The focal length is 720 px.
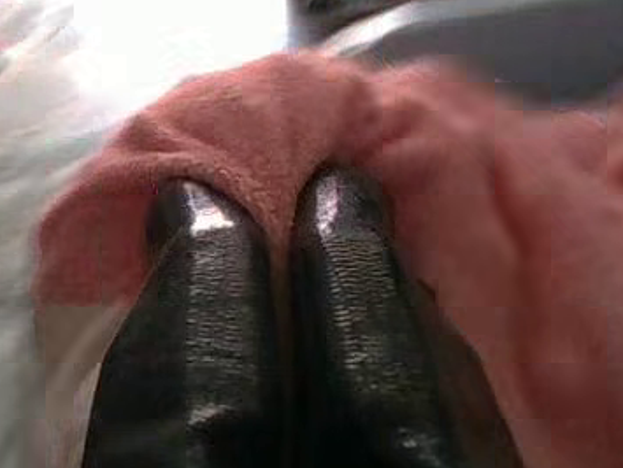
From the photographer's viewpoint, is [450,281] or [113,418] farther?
[450,281]

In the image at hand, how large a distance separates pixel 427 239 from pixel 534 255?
2.0 cm

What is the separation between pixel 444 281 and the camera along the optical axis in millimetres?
107

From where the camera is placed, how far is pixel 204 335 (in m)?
0.063

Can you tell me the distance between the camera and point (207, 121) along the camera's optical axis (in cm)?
9.8

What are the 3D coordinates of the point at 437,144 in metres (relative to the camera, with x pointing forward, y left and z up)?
(0.114, -0.019, 0.014)

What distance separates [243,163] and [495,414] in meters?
0.044

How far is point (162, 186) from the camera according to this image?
0.091 meters

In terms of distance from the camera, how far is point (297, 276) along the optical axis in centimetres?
7.7

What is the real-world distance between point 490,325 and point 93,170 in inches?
2.42

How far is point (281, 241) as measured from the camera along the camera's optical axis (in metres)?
0.086

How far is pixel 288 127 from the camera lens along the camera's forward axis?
3.88 inches

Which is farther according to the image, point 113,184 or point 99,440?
point 113,184

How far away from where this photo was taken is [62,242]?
0.360 feet

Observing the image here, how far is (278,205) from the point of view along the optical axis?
0.292 feet

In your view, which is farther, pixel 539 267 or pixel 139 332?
pixel 539 267

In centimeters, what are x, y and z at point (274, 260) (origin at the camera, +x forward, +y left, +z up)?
(8.3, 0.4, -0.3)

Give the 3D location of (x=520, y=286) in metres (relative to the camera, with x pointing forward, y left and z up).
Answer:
(0.111, -0.030, -0.008)

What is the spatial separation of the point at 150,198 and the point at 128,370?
0.120ft
